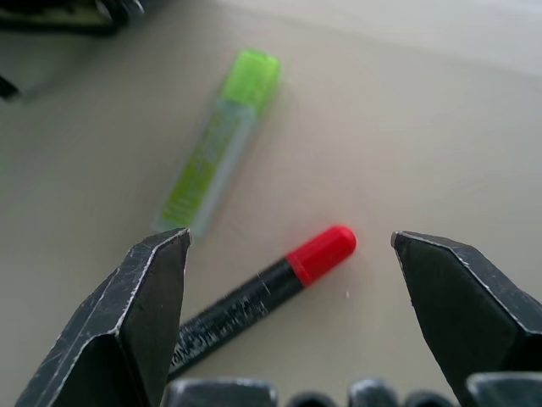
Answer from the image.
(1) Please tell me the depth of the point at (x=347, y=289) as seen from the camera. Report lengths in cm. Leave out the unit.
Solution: 16.8
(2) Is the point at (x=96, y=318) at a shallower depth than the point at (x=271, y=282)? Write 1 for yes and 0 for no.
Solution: 1
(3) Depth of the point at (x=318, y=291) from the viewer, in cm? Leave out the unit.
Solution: 17.0
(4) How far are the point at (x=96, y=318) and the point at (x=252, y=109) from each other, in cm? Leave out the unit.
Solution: 14.9
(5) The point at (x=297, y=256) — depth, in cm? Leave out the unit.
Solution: 16.4
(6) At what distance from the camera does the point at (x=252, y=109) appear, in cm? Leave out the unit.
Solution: 18.7
